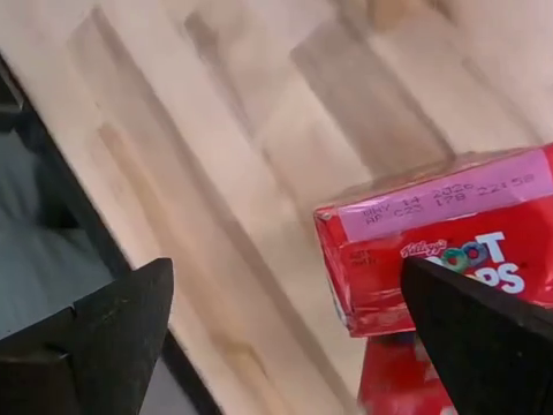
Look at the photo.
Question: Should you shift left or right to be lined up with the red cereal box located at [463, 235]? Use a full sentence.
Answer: Relative to my fingers, the red cereal box located at [463, 235] is on my right.

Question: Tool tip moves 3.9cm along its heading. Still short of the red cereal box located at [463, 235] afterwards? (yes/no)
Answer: no

